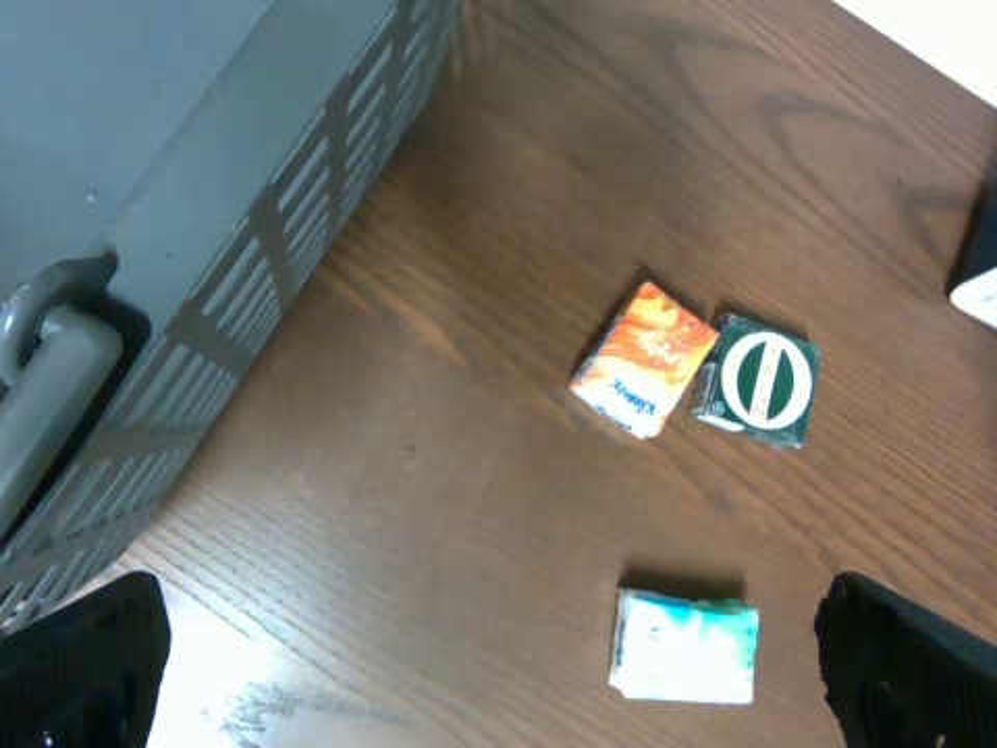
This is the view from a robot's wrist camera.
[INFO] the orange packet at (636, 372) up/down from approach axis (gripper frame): Down: 8.9 centimeters.
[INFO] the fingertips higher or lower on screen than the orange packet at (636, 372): Lower.
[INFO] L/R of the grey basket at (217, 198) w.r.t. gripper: Left.
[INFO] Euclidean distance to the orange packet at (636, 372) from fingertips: 28.8 centimeters.
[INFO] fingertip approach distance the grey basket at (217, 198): 10.7 centimeters.
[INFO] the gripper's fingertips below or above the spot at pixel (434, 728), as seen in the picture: Above.
